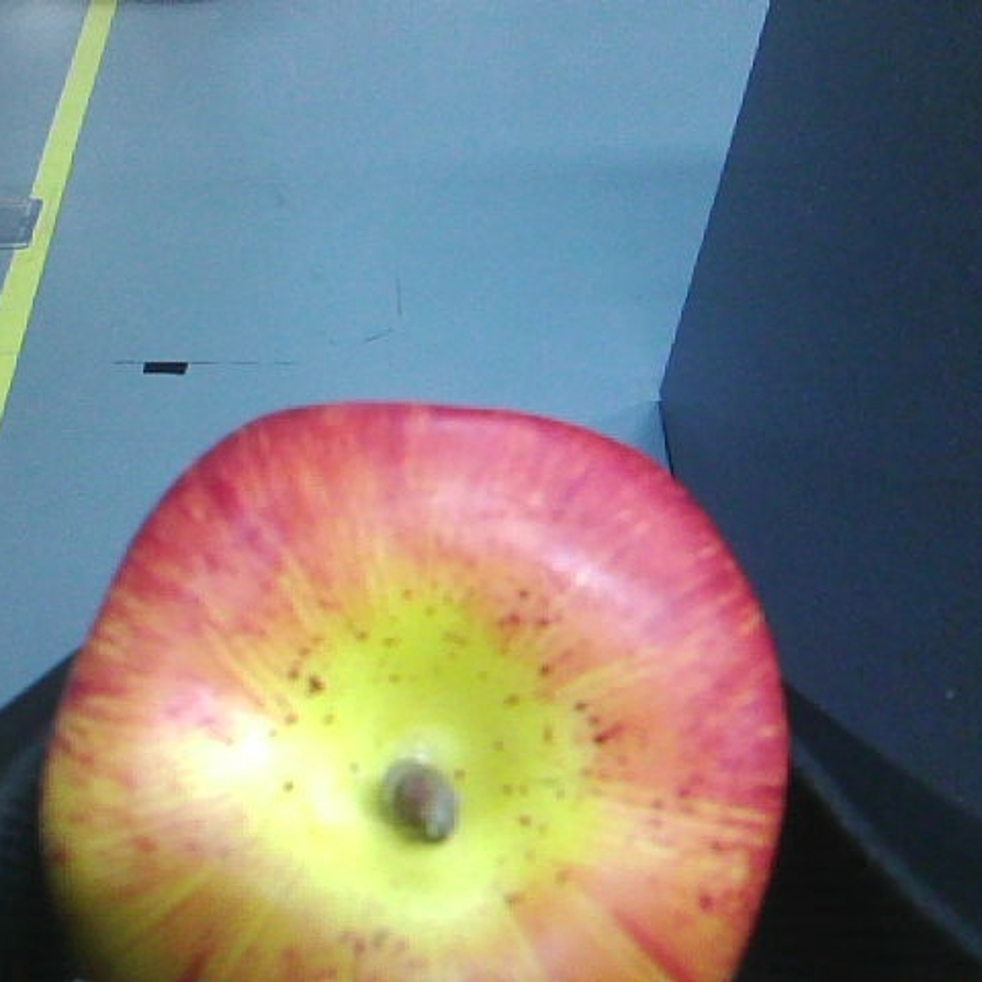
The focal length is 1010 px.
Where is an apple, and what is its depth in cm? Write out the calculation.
Position in the image: (424, 706)
Opposite edges: (66, 692), (780, 692)
Size in the image = 780 − 66 = 714 px
Real size ≈ 6.6 cm
Distance = focal length × real size / size in the image = 1010 × 6.6 / 714 = 9.3 cm
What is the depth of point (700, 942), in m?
0.09
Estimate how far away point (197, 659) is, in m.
0.09
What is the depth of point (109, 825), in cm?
8.6
